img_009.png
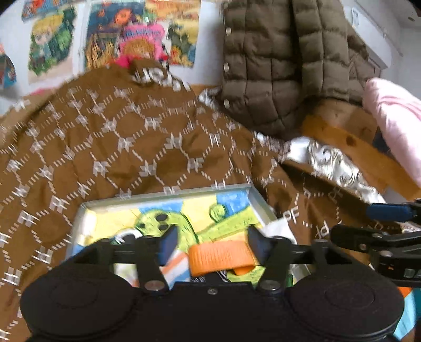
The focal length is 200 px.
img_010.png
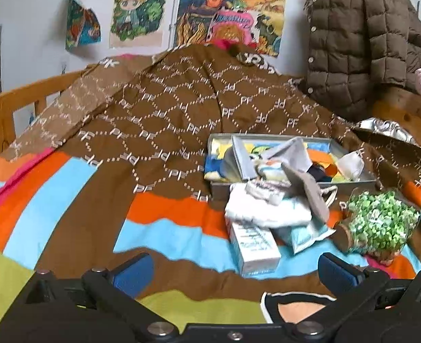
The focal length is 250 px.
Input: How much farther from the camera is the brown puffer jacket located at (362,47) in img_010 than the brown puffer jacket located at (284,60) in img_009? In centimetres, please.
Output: 26.0
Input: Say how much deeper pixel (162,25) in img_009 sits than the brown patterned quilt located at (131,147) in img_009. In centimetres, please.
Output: 29.2
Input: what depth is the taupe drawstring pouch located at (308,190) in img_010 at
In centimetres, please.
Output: 35.3
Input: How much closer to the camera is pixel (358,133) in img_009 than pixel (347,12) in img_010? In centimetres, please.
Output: 35.0
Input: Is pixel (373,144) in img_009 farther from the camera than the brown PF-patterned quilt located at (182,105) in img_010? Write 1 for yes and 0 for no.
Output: 0
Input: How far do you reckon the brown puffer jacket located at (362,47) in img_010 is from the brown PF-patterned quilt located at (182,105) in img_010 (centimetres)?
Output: 72.3
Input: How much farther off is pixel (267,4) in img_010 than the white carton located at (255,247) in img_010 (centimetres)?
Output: 74.8
